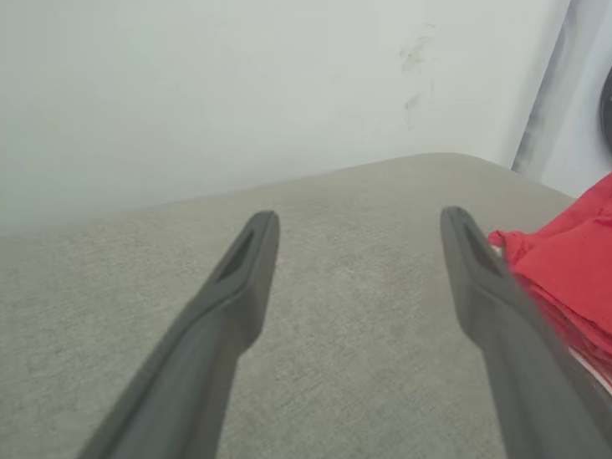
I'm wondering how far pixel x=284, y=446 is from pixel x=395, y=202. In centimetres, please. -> 27.1 centimetres
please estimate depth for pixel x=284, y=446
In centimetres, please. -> 19.2 centimetres
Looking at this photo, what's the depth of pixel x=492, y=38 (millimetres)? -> 799 millimetres
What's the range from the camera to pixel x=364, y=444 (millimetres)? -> 194 millimetres
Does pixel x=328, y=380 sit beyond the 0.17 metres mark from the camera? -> Yes
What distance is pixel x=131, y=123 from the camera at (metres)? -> 0.516 metres
